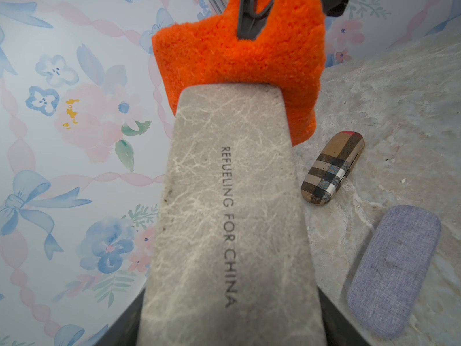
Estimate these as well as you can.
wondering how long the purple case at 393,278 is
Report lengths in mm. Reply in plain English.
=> Best guess, 161 mm.
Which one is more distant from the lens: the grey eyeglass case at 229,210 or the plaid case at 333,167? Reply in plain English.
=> The plaid case, by depth.
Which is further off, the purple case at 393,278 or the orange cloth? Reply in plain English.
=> The purple case is the farther one.
